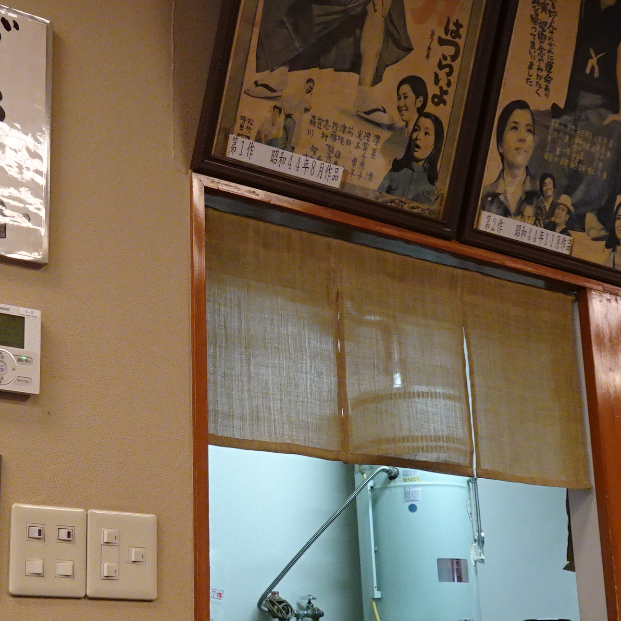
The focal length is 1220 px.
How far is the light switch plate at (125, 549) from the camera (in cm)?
170.7
